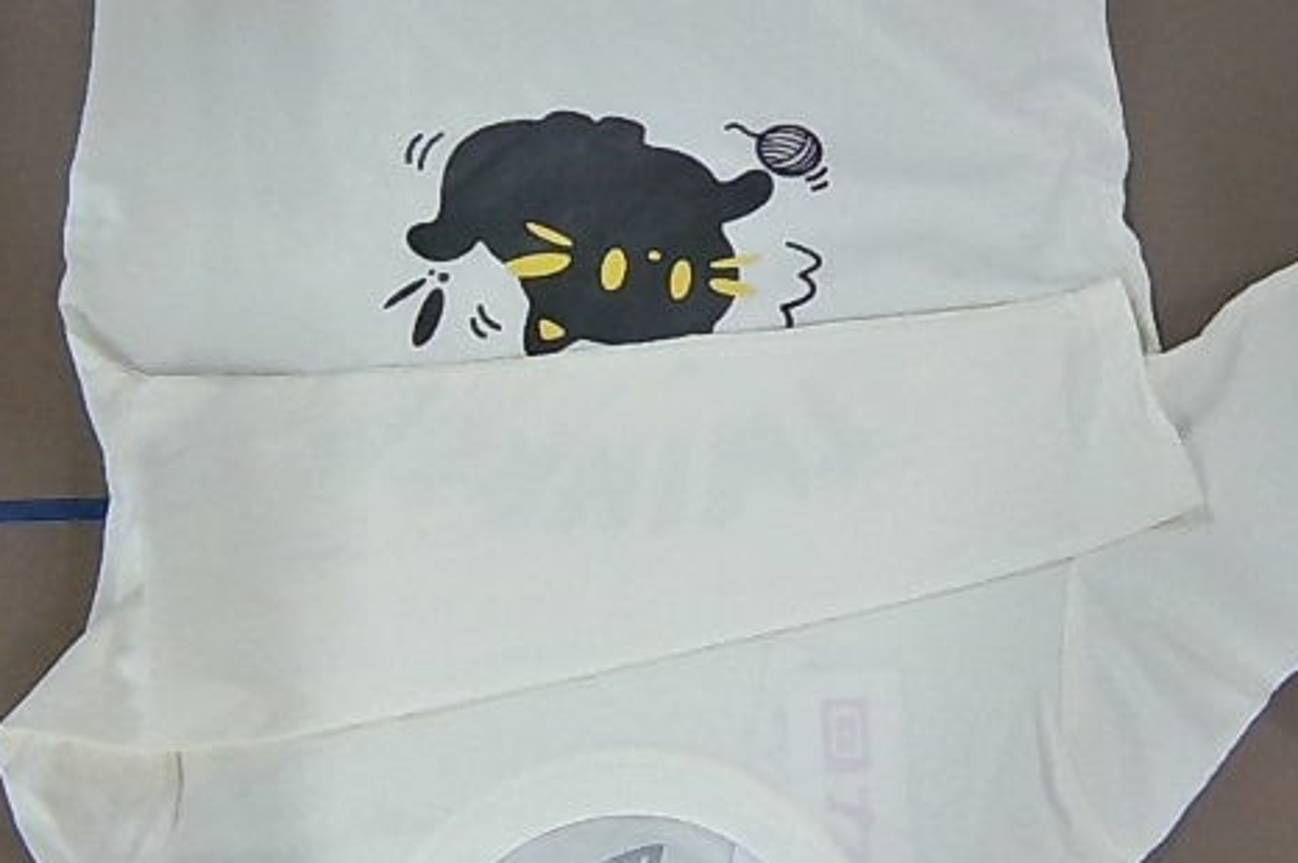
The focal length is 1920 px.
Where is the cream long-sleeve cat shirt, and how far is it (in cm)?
(636, 402), 84.1 cm
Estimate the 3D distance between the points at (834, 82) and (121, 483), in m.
0.368
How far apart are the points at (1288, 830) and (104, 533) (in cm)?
50.6
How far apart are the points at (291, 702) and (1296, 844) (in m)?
0.413
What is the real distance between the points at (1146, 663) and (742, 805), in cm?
17.9
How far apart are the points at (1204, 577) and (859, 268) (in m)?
0.204
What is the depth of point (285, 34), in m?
0.918
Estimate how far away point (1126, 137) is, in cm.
91.6
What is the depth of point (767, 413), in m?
0.846
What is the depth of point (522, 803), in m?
0.774
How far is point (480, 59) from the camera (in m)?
0.917
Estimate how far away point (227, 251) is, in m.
0.869
